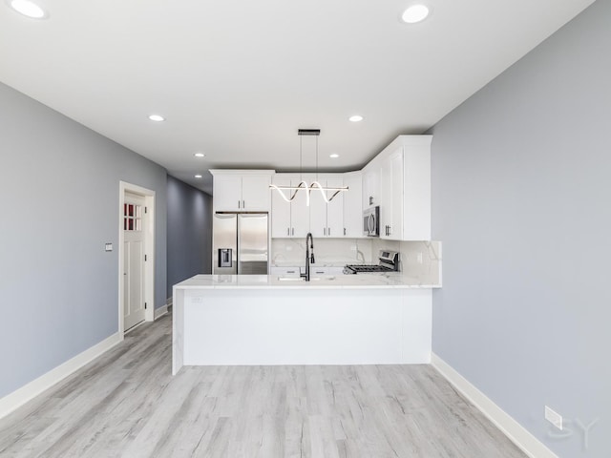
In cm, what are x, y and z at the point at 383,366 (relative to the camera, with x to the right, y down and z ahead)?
(81, 144, 334)

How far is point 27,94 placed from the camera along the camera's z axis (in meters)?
2.63

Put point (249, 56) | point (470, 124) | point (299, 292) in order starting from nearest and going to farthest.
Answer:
point (249, 56), point (470, 124), point (299, 292)

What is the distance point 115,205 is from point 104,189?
30 centimetres

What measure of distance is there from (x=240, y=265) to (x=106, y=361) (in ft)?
6.94

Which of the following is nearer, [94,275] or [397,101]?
[397,101]

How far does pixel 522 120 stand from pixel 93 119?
3720mm

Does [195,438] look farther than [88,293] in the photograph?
No

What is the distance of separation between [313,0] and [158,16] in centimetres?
82

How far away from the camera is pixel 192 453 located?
2021mm

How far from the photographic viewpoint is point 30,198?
8.82 feet

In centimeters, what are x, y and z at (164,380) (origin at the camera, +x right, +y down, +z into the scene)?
(-134, 143, 304)

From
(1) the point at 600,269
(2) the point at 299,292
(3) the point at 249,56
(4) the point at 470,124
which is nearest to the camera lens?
(1) the point at 600,269

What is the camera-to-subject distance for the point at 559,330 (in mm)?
1800

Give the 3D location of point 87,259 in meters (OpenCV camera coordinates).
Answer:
(-2.35, 0.32, 3.45)

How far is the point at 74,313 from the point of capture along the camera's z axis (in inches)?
127

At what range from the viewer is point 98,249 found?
12.0 feet

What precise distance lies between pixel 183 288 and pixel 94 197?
157 cm

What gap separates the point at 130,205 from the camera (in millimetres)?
4656

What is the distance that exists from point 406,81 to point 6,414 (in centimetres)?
393

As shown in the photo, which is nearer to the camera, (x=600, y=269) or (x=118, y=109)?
(x=600, y=269)

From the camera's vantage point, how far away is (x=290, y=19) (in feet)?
5.61

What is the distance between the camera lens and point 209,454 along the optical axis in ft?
6.61
